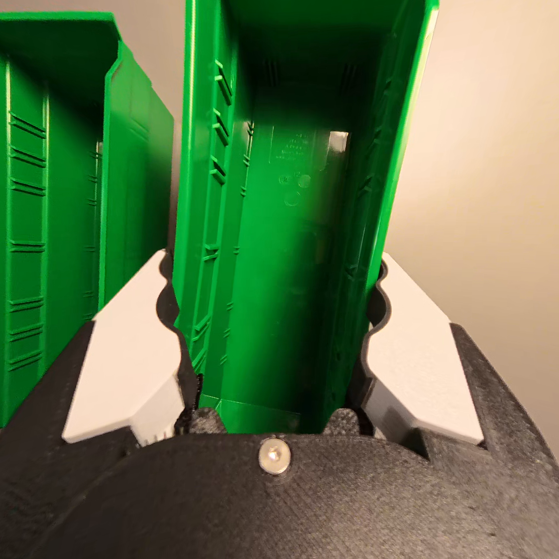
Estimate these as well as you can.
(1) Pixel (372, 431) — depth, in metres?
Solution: approximately 0.07 m
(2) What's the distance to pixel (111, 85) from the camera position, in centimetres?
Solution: approximately 16 cm
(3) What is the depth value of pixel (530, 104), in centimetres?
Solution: approximately 23 cm
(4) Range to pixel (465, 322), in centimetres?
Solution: approximately 25 cm
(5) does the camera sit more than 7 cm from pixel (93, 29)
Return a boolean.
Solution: true
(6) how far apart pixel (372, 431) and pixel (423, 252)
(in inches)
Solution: approximately 8 in
